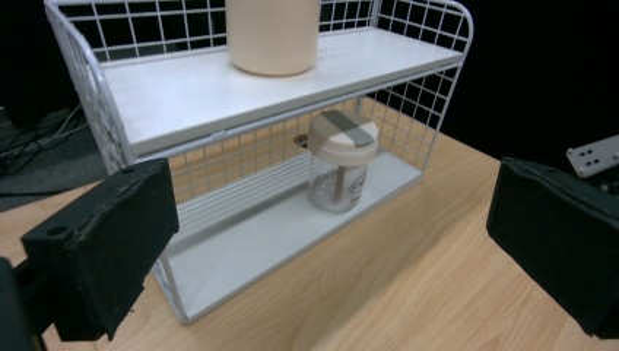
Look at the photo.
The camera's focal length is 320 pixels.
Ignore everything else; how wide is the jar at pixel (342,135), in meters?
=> 0.063 m
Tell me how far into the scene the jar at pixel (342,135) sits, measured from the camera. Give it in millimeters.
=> 348 mm
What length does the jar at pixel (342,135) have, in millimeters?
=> 126 mm
